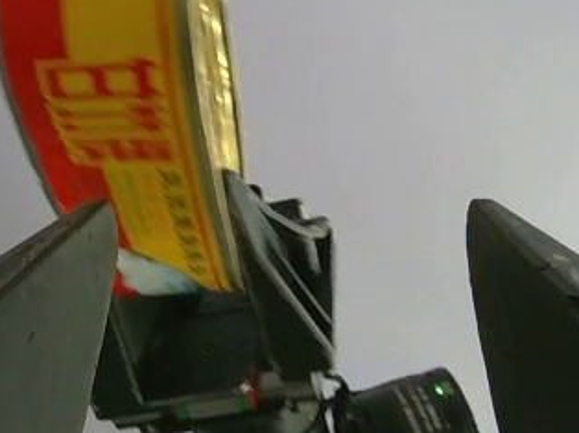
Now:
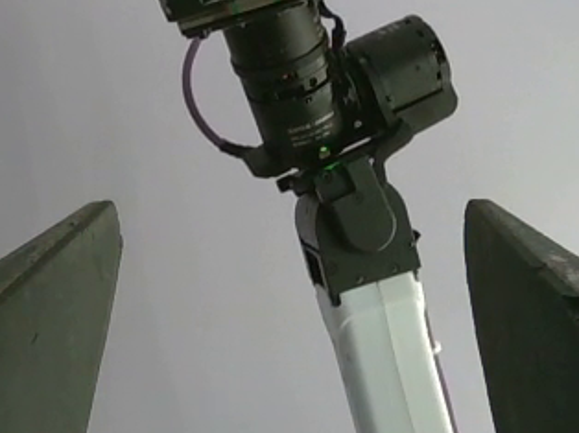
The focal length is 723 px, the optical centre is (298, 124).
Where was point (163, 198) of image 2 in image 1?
hidden
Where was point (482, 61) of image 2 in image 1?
[474, 60]
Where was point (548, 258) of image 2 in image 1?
on the gripper
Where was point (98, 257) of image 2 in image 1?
on the gripper
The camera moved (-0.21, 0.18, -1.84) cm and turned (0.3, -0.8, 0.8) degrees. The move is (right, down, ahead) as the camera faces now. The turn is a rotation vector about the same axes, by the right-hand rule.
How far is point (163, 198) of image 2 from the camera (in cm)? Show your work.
In image 1: hidden, so can't triangulate
Depth ≈ 75.3 cm
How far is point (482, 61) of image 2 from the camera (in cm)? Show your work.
In image 1: (474, 60)
Lens distortion: small
Without the rotation = (474, 60) rotated by (-0.3, 0.8, -0.8) degrees = (484, 61)
Parallax in x = 484 - 482 = 2 px, too small to triangulate
Depth ≈ 83.8 cm
